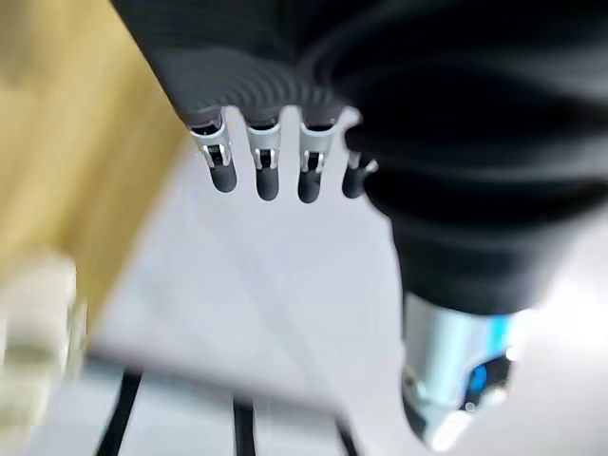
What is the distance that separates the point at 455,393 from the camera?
2.69 inches

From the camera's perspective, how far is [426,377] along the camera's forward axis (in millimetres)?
68

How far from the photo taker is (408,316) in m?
0.07

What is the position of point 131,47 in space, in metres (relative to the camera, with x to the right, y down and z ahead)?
(-0.152, -0.168, 0.251)

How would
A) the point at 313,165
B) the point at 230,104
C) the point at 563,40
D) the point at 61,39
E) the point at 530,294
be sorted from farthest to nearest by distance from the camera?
the point at 61,39 → the point at 313,165 → the point at 230,104 → the point at 530,294 → the point at 563,40

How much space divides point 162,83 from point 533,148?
0.239 ft

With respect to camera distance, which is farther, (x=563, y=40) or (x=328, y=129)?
(x=328, y=129)

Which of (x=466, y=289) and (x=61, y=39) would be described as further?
(x=61, y=39)

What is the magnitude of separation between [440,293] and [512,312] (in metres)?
0.01

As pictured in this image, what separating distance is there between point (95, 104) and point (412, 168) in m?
0.31

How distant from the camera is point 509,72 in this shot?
0.04 meters

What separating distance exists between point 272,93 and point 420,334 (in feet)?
0.20

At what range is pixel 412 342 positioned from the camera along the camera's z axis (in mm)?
67

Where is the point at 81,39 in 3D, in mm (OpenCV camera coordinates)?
(-175, -157, 223)

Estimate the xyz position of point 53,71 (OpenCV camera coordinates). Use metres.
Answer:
(-0.193, -0.131, 0.219)

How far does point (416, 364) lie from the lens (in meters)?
0.07

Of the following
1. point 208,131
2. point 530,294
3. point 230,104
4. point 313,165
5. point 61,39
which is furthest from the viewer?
point 61,39

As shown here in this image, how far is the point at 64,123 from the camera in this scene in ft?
0.80

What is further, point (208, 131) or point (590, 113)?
point (208, 131)

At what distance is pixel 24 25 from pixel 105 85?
2.67 inches

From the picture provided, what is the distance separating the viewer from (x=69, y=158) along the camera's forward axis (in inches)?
10.24

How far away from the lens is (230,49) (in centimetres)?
5.3
